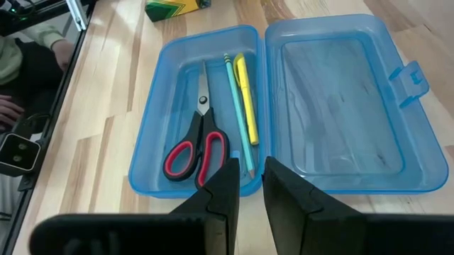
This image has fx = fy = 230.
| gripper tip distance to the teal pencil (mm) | 177 |
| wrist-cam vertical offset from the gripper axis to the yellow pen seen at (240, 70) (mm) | up by 22 |
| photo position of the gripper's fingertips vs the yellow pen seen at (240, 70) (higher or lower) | lower |
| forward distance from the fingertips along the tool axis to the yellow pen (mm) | 209 |
